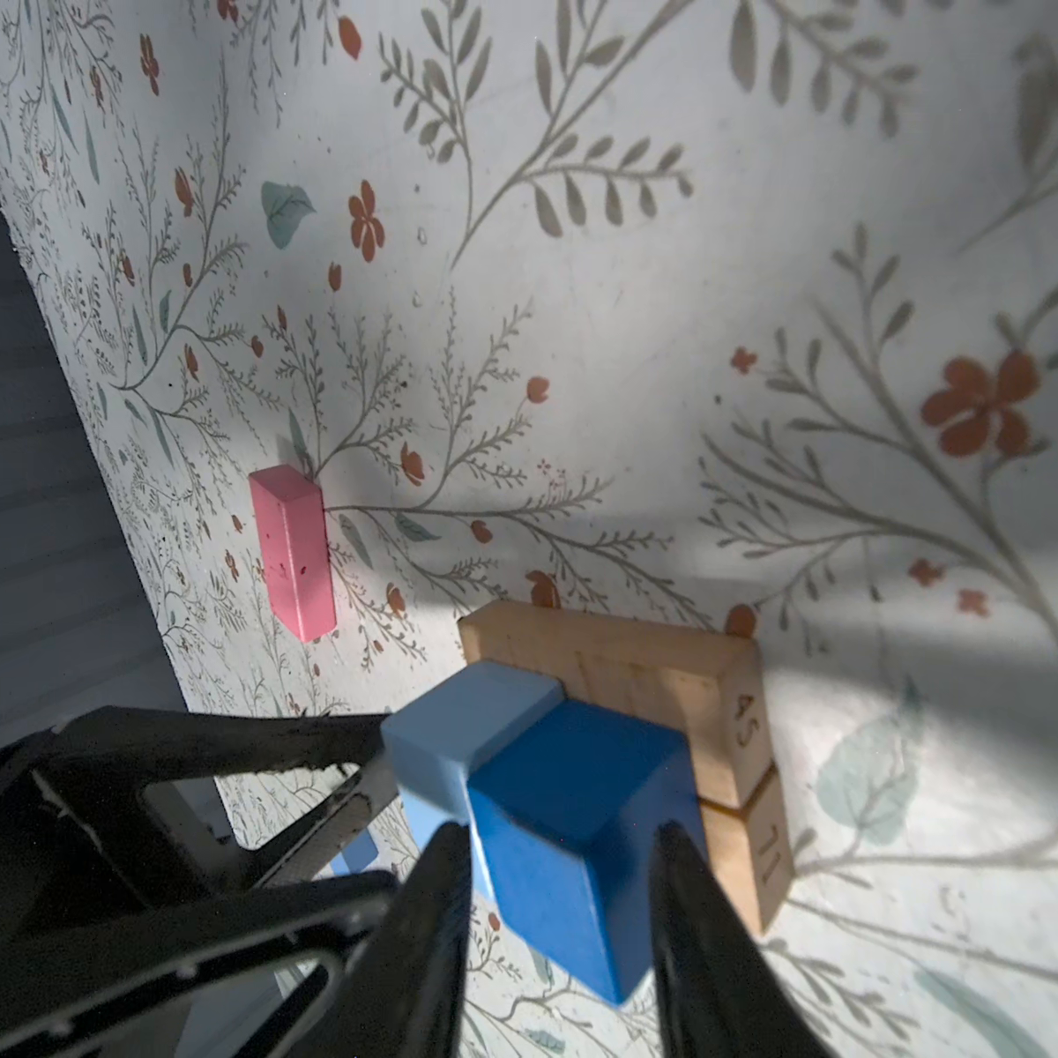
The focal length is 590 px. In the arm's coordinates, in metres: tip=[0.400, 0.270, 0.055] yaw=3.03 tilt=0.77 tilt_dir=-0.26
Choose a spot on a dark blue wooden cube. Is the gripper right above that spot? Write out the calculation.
Dark blue wooden cube: pixel (579, 787)
Spot straight below the gripper: (555, 854)
Offset right in the picture ≈ -0.003 m
Offset up in the picture ≈ 0.005 m
Picture right, in the arm's axes = (cos(yaw), sin(yaw)) = (cos(3.03), sin(3.03)) = (-0.994, 0.111)
Picture up, in the arm's axes = (-sin(yaw), cos(yaw)) = (-0.111, -0.994)
Move = offset right × picture right + offset up × picture up = -0.003 × (-0.994, 0.111) + 0.005 × (-0.111, -0.994) = (0.002, -0.005) m
New position = tip + move = (0.400, 0.270) + (0.002, -0.005) = (0.402, 0.265) m
Distance to move = √(0.002² + (-0.005)²) = 0.005 m
Lined up (within 0.02 m)? 0.005 < 0.02, so yes
